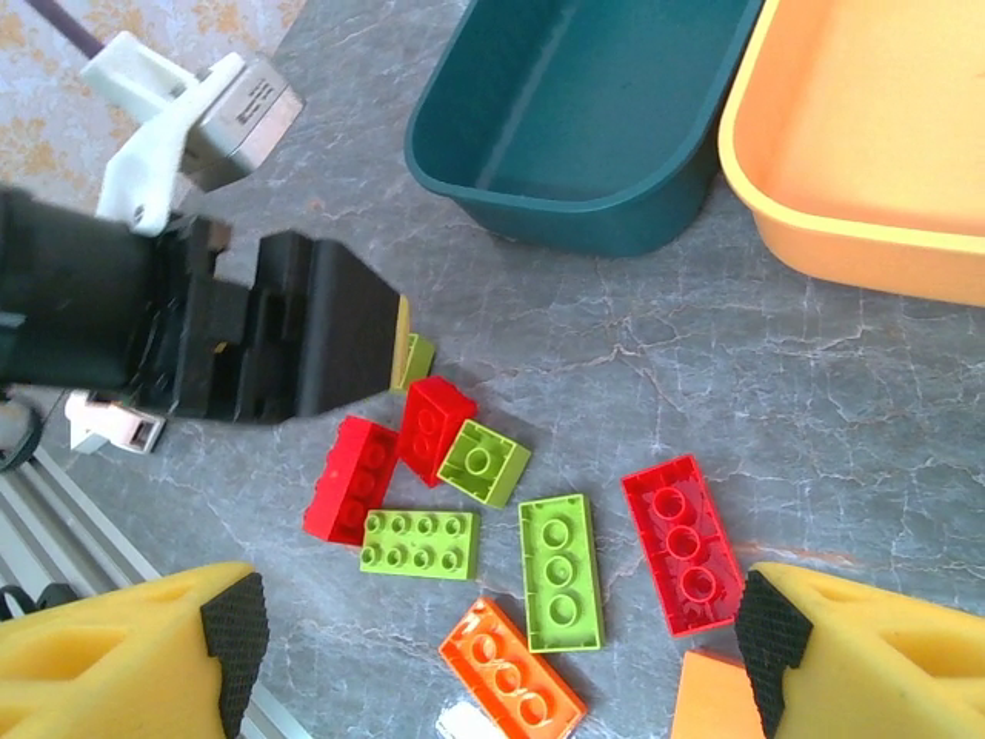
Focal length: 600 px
How deep is the green brick near 557,571 relative to the fingertips, in the gripper's pointing direction?
(A) 0.21 metres
(B) 0.13 metres
B
Could you tell me the side and height adjustment to line the gripper up with the orange brick near 508,667?
(A) right: 0.00 metres, up: 0.16 metres
(B) right: 0.00 metres, down: 0.16 metres
B
For the red brick near 681,542, what's the left/right correction for the gripper?
(A) right: 0.07 metres
(B) left: 0.07 metres
A
How far does the arm still need to advance before the fingertips are even with the orange brick near 508,667?
(A) 0.11 metres
(B) 0.05 metres
(C) 0.02 metres
(D) 0.23 metres
A
how far ahead along the gripper direction is the red brick near 681,542
(A) 0.11 metres
(B) 0.18 metres
(C) 0.07 metres
A
The gripper must shift which way to line up with the green brick near 557,571, left or right?
(A) left
(B) right
B
